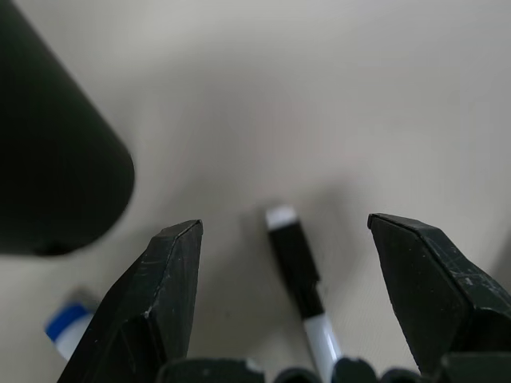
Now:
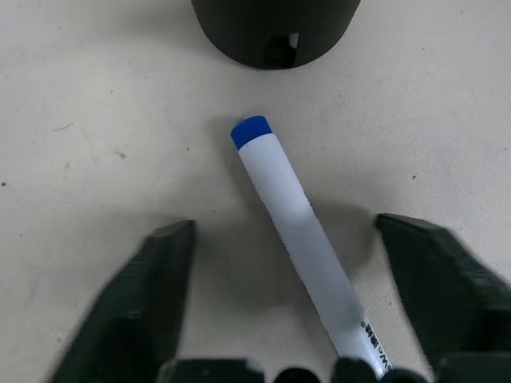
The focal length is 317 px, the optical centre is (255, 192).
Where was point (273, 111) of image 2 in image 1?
[89, 286]
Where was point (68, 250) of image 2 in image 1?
out of view
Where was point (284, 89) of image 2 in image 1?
[95, 263]
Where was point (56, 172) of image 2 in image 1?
out of view
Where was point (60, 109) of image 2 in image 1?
out of view
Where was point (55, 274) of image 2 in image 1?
out of view
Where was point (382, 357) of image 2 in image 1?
out of view
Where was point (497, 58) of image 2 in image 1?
[261, 176]
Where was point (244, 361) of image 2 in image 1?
on the gripper
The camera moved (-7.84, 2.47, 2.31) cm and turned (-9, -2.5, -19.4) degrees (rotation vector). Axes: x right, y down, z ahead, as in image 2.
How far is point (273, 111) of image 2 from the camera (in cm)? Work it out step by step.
Same point in image 1: (89, 286)
Lens distortion: small
Without the rotation = (89, 286) rotated by (9, 2.5, 19.4) degrees = (96, 178)
Disparity in x = 96 - 273 = -177 px
Pixels from centre = 96 - 255 = -159 px
Depth = (focal length × move right - pixels from centre × move ahead) / disparity = (317 × (-7.84) - (-159) × 2.31) / (-177) = (-2485.28 - (-367.29)) / (-177) = -2117.99 / (-177) = 12.0 cm
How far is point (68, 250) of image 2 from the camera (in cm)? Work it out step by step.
Same point in image 1: out of view, so can't triangulate
Estimated depth ≈ 11.2 cm
